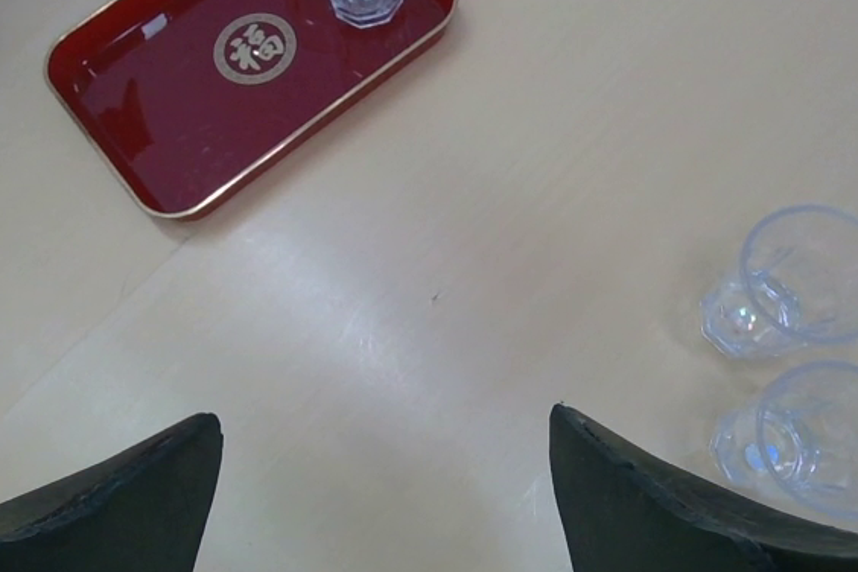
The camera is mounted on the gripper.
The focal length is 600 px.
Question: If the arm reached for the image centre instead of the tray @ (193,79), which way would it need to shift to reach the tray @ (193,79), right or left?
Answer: left

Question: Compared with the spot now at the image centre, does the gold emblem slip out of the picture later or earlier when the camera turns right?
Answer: earlier

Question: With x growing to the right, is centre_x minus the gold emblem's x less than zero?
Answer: no

